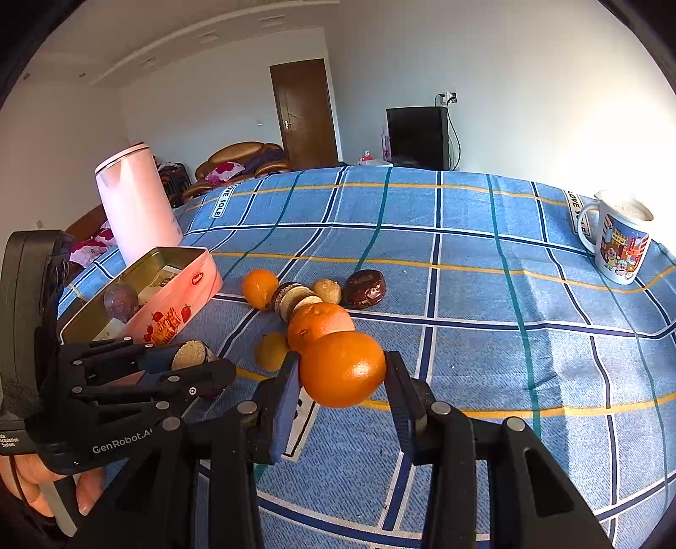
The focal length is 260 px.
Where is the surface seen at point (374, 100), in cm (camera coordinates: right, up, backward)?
(35.2, 204.4, -222.9)

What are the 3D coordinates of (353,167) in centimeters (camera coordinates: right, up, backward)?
(2.0, 20.1, -39.1)

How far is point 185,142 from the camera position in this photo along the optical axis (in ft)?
10.29

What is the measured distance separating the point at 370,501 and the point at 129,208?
0.50m

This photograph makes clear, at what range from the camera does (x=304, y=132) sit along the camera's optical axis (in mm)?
3771

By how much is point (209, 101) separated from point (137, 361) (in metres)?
4.54

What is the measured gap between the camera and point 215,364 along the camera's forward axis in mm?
145

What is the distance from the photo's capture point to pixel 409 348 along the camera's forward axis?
0.18 metres

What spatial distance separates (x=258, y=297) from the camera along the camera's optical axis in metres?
0.22

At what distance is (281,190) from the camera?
0.41 metres

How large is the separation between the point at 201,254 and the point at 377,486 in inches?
11.02

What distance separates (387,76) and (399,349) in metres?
2.61

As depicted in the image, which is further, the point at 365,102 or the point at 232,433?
the point at 365,102

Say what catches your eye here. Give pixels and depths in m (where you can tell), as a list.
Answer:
- pale pink kettle (135, 202): 0.321 m
- orange (343, 373): 0.101 m
- printed mug (619, 240)

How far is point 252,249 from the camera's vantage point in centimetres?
33.5

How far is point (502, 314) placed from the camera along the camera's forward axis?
18.6 cm

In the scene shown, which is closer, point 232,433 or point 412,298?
point 232,433

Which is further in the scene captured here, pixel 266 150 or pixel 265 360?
pixel 266 150
